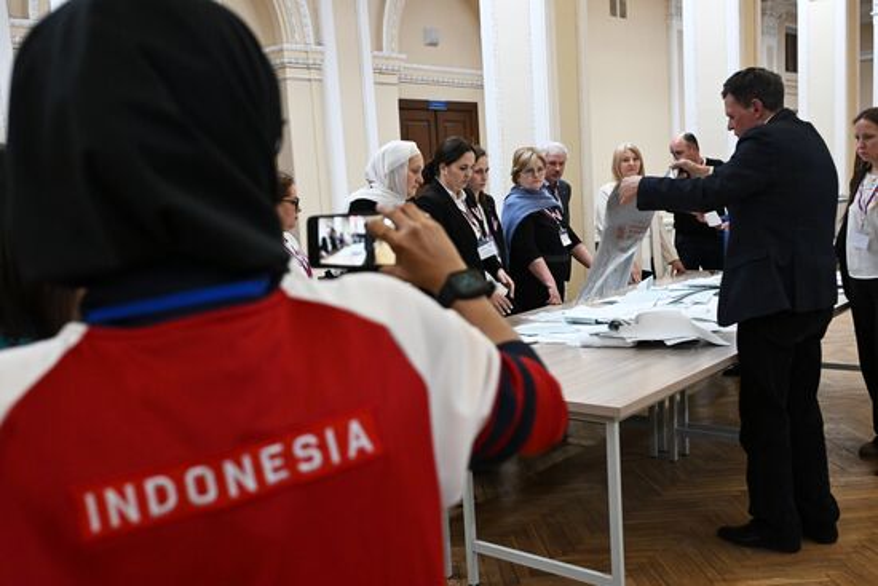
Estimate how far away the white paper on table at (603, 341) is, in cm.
240.8
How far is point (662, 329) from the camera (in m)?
2.367
